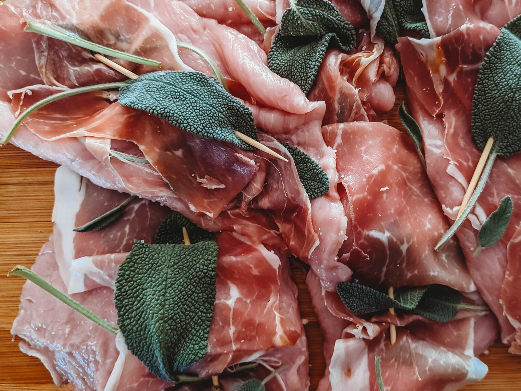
the sage leaf @ (x=509, y=101)–the wooden toothpick @ (x=491, y=140) distance: 12 millimetres
the green sage leaf @ (x=167, y=304) span across: 27 millimetres
the sage leaf @ (x=509, y=101) distance from viewpoint: 142 millimetres
